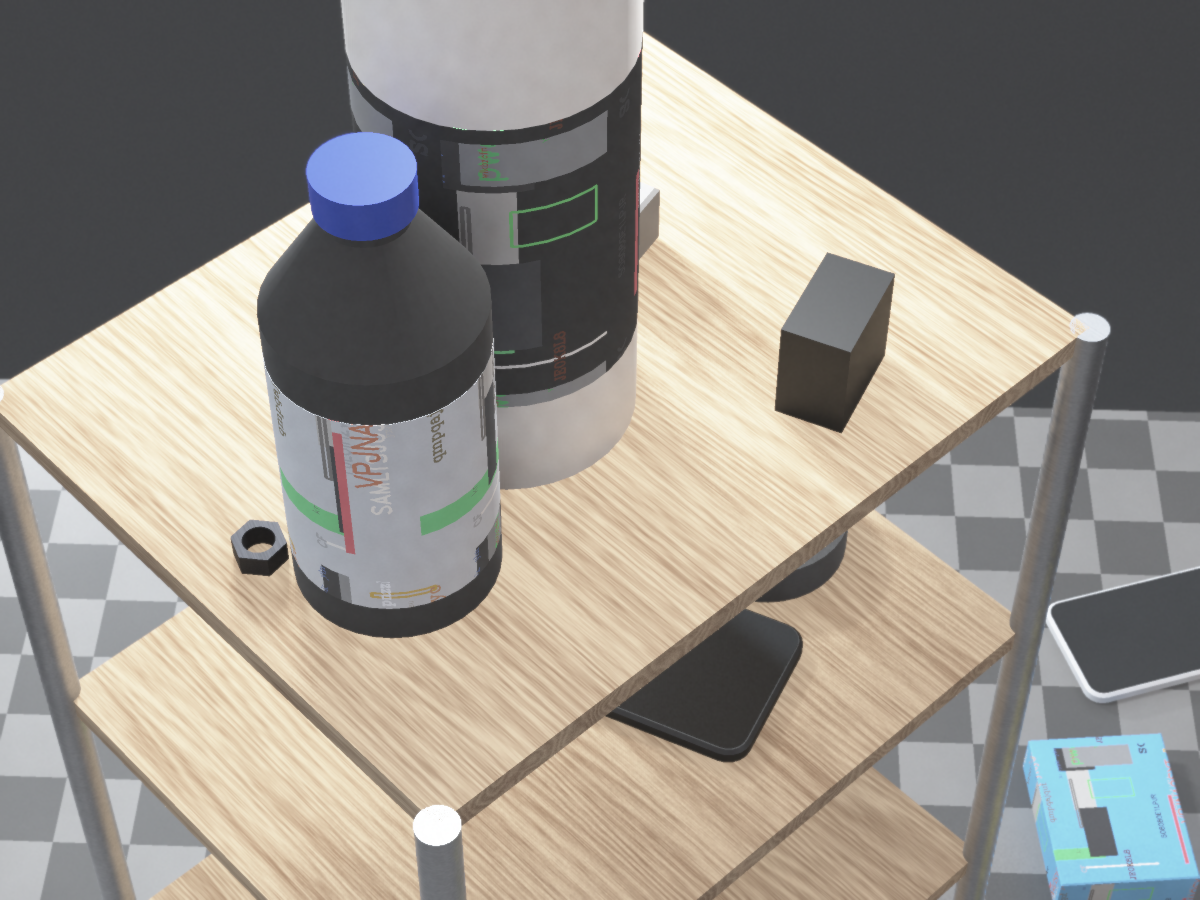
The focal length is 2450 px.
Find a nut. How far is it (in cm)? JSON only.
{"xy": [255, 537], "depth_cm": 79.1}
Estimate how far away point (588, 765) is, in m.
0.940
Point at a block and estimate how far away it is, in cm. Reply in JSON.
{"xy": [833, 342], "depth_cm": 80.0}
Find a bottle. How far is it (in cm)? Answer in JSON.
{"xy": [383, 400], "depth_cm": 68.8}
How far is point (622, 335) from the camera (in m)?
0.788
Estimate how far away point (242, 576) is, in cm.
78.5
